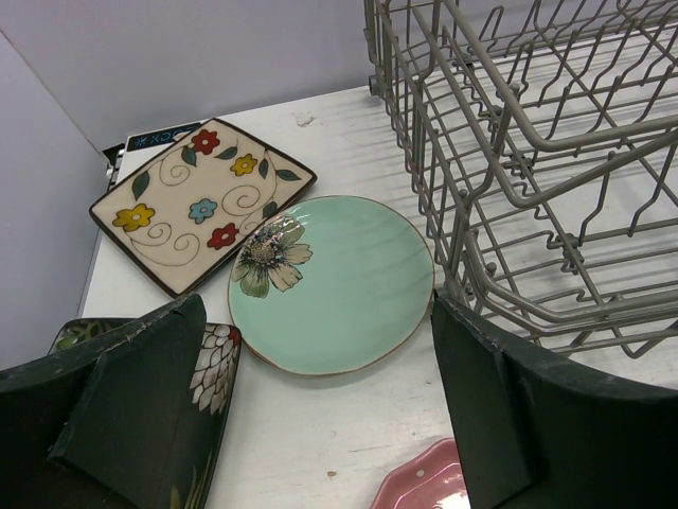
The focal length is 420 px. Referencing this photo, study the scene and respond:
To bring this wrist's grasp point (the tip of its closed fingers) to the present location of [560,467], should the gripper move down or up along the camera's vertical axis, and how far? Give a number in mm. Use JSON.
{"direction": "down", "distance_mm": 17}

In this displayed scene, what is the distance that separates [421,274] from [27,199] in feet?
1.44

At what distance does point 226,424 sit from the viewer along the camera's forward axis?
0.35m

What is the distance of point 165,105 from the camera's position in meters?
0.59

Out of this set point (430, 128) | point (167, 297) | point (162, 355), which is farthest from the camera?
point (167, 297)

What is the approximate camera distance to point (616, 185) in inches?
16.66

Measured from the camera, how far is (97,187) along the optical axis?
0.61 meters

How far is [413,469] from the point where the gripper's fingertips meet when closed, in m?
0.21

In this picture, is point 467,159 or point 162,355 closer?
point 162,355

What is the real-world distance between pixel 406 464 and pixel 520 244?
0.23 metres

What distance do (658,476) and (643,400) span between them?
11 mm

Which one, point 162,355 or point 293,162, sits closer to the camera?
point 162,355

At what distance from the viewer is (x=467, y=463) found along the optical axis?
110 millimetres

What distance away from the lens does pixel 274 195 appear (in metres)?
0.49

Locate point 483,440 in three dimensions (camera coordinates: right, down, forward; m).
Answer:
(0.036, 0.043, 0.099)

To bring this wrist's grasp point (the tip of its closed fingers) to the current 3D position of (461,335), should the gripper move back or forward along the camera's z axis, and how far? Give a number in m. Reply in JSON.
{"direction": "back", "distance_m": 0.035}

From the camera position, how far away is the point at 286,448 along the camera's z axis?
1.101ft

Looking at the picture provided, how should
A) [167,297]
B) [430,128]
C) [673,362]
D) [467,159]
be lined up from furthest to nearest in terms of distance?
[467,159] → [167,297] → [673,362] → [430,128]

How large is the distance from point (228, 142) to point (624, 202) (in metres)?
0.46

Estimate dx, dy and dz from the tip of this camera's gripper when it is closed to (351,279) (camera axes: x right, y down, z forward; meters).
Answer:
(0.025, 0.004, 0.261)

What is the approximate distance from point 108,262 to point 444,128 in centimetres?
42.5

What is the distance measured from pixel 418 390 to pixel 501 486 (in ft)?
0.87

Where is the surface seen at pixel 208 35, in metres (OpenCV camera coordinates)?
(-0.155, -0.281, 0.520)

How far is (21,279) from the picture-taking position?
42.7cm

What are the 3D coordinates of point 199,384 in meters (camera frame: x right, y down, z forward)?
(-0.111, 0.106, 0.348)

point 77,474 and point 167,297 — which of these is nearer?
point 77,474

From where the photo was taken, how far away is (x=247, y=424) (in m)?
0.35
